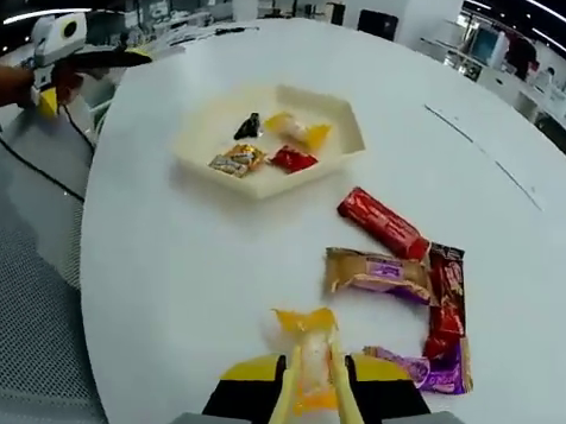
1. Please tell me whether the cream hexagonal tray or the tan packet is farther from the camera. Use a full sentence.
Between the cream hexagonal tray and the tan packet, the object deeper in the scene is the cream hexagonal tray.
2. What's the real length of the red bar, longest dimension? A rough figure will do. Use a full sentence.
Judging from the image, the red bar is about 83 millimeters long.
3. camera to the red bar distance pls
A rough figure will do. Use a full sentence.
In this image, the depth of the red bar is roughly 207 millimeters.
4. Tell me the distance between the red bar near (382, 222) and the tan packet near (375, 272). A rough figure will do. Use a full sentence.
In the real scene, the red bar and the tan packet are separated by 53 millimeters, point to point.
